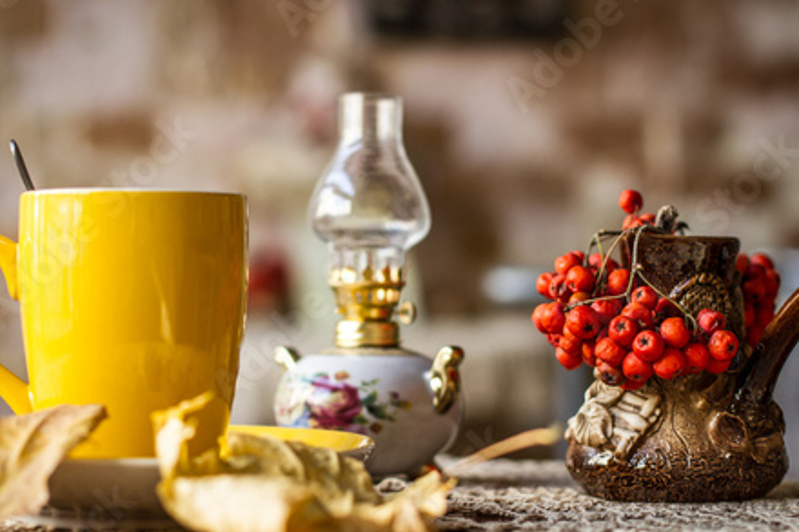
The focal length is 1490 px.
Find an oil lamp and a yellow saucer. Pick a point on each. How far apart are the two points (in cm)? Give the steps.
Oil lamp: pixel (373, 304), depth: about 68.7 cm
Yellow saucer: pixel (142, 476), depth: about 48.1 cm
Gap in the image plane: about 9.6 cm
Depth gap = 68.7 - 48.1 = 20.6 cm
Straight-line distance = sqrt(gap in the image plane^2 + depth gap^2) = sqrt(9.6^2 + 20.6^2) = 22.7 cm
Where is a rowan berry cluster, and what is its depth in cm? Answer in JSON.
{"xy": [641, 316], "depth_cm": 54.6}
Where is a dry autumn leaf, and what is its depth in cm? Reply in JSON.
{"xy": [293, 500], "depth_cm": 43.3}
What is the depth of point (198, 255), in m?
0.525
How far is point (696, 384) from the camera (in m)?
0.559
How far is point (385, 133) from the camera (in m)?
0.721
